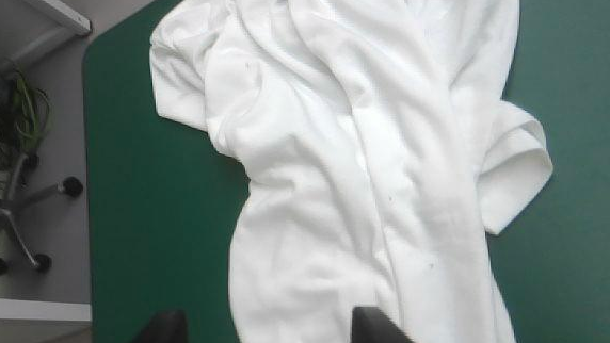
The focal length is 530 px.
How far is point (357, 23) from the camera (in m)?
0.431
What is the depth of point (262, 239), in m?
0.436
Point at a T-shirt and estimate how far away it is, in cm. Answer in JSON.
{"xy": [376, 170], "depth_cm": 39.1}
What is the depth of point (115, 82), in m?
0.594
